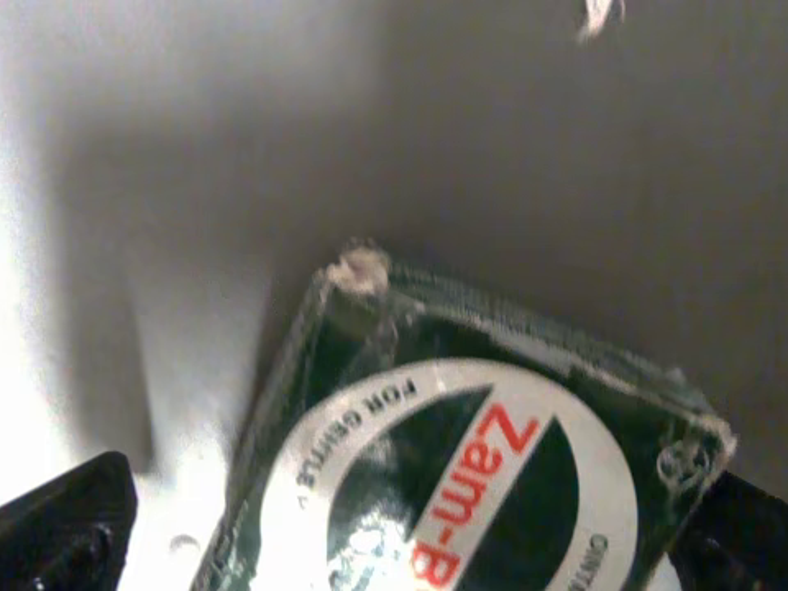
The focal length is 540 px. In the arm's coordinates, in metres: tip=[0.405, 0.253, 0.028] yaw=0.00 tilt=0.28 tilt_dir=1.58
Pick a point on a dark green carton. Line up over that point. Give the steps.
Dark green carton: at (480, 457)
Spot straight below the gripper: (386, 484)
Gap right in the image ≈ 0.014 m
Gap up in the image ≈ 0.013 m
Image right, in the arm's axes = (cos(yaw), sin(yaw)) = (cos(0.00), sin(0.00)) = (1.000, 0.000)
Image up, in the arm's axes = (-sin(yaw), cos(yaw)) = (0.000, 1.000)
Move = gap right × image right + gap up × image up = 0.014 × (1.000, 0.000) + 0.013 × (0.000, 1.000) = (0.014, 0.013) m
New position = tip + move = (0.405, 0.253) + (0.014, 0.013) = (0.419, 0.266) m
Distance to move = √(0.014² + 0.013²) = 0.019 m
Lined up before moving (within 0.02 m)? 0.019 < 0.02, so yes
